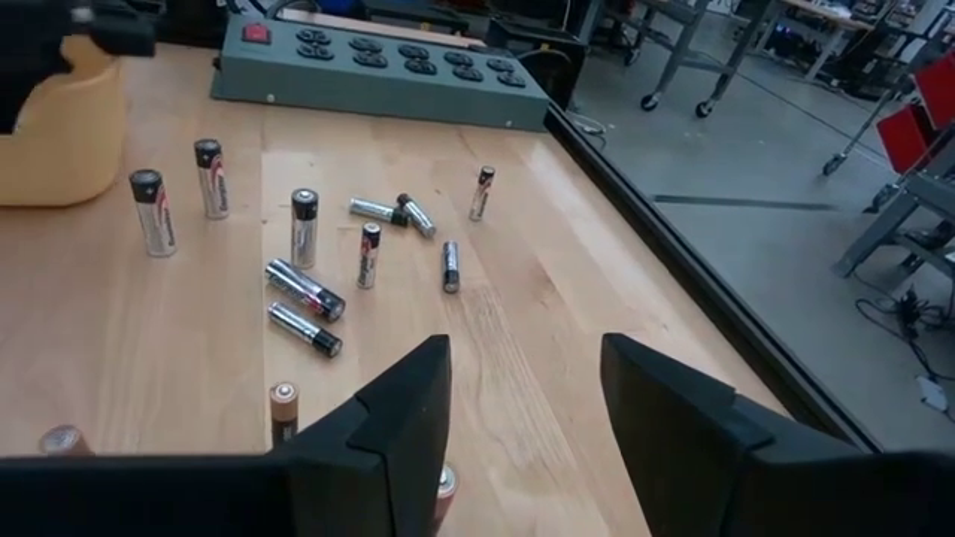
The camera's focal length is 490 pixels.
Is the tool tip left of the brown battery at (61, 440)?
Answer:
no
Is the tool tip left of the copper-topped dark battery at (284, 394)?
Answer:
no
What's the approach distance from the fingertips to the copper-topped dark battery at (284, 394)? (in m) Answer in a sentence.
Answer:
The forward offset of the copper-topped dark battery at (284, 394) from the gripper's fingertips along the gripper's axis is 0.058 meters.
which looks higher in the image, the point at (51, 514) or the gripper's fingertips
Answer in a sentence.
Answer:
In the image, the gripper's fingertips appear higher than the point at (51, 514).
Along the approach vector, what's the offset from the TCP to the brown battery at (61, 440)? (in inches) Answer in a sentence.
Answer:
Looking down the gripper's axis, the fingertips are behind the brown battery at (61, 440) by 1.0 inches.
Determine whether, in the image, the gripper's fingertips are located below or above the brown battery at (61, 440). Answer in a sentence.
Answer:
In the image, the gripper's fingertips are above the brown battery at (61, 440).
